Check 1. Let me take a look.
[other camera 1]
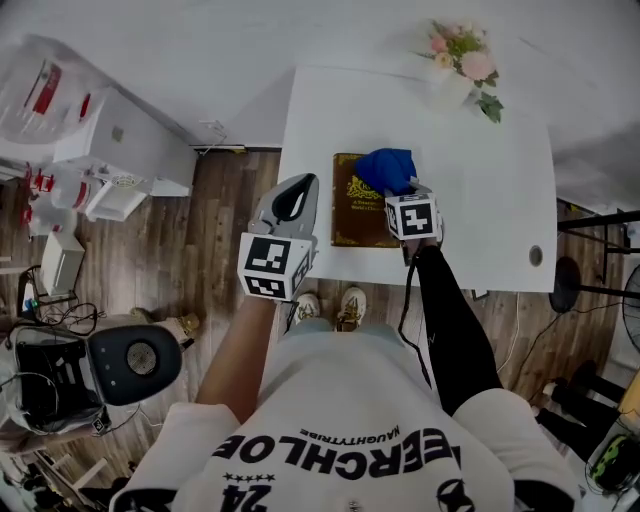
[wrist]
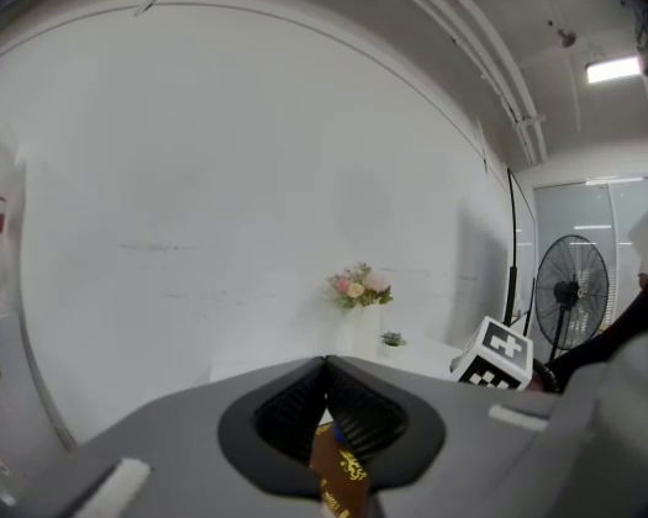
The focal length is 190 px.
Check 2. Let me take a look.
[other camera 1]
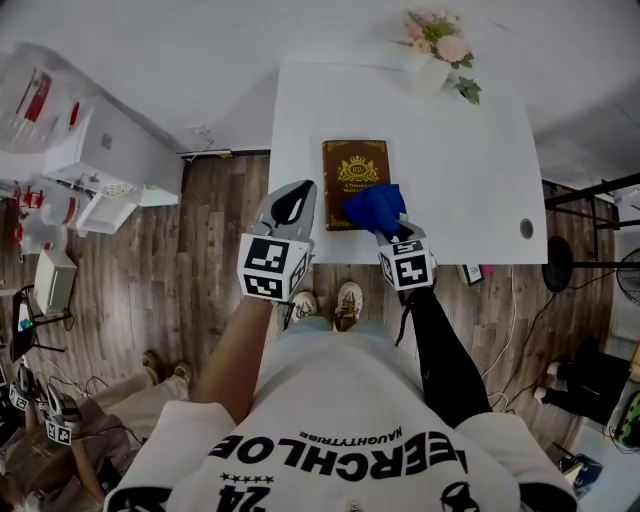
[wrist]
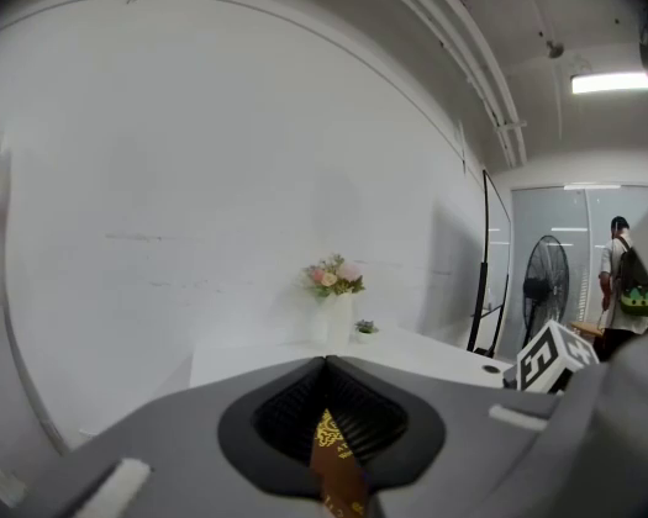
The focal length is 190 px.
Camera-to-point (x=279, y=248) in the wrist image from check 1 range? 50.8 cm
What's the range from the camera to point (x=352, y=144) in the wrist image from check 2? 71.0 cm
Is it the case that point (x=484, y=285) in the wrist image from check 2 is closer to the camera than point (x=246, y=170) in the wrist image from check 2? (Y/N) N
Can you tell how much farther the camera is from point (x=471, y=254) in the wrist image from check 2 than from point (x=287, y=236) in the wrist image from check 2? 103.1 cm
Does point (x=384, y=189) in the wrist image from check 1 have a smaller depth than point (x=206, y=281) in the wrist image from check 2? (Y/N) N
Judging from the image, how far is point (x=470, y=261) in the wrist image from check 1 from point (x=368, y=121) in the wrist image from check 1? 104.4 cm
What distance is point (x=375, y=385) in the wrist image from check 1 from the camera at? 7.2 cm
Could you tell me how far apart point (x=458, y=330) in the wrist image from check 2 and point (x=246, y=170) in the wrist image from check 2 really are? 208.0 cm
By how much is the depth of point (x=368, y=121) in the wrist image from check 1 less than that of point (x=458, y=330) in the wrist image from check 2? 85.4 cm
